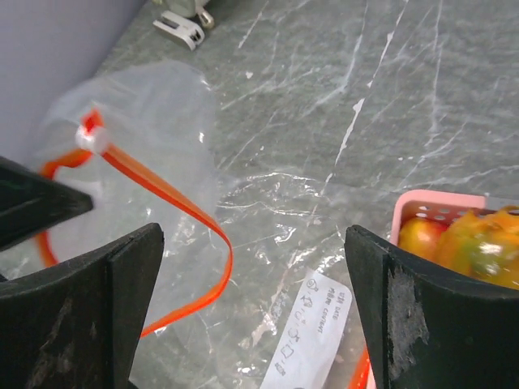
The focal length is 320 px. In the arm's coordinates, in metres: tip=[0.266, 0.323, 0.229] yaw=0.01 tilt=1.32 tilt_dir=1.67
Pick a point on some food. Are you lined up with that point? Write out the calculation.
Food: pixel (466, 243)
Where the gripper would land if it went straight down: (326, 287)
Offset right in the picture ≈ 0.103 m
Offset up in the picture ≈ 0.002 m
Picture right, in the arm's axes = (cos(yaw), sin(yaw)) = (cos(0.01), sin(0.01)) = (1.000, 0.010)
Picture up, in the arm's axes = (-sin(yaw), cos(yaw)) = (-0.010, 1.000)
Move = offset right * picture right + offset up * picture up = 0.103 * (1.000, 0.010) + 0.002 * (-0.010, 1.000) = (0.103, 0.003) m
New position = tip + move = (0.266, 0.323) + (0.103, 0.003) = (0.369, 0.326) m
Distance to move = sqrt(0.103^2 + 0.003^2) = 0.103 m
Lined up (within 0.02 m)? 0.103 >= 0.02, so no
